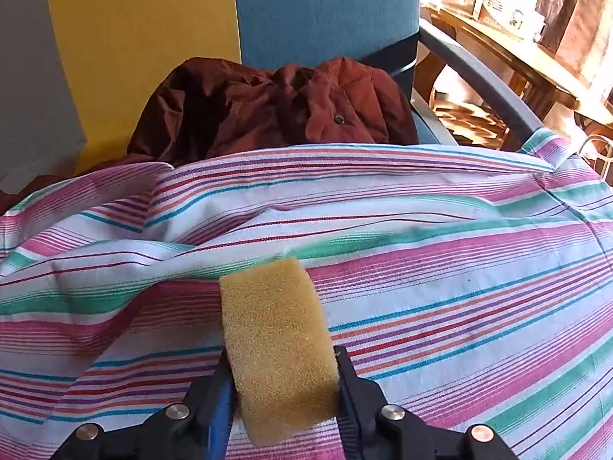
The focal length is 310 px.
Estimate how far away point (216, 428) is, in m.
0.075
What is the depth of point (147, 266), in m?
0.137
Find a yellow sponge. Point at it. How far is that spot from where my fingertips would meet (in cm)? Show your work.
Where the fingertips would meet: at (286, 356), depth ≈ 12.9 cm
Yellow sponge: at (277, 353), depth ≈ 10.0 cm
Forward = object depth - fingertip depth = 10.0 - 12.9 = -2.9 cm
Right of the fingertips ≈ -0.3 cm
Down from the fingertips ≈ -1.0 cm
Total distance = sqrt(forward^2 + right^2 + down^2) = sqrt((-2.9)^2 + (-0.3)^2 + (-1.0)^2) = 3.1 cm
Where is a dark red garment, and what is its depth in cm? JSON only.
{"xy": [280, 109], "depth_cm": 27.7}
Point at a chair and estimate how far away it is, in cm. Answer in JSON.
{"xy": [171, 25], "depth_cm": 39.9}
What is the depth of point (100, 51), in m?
0.400
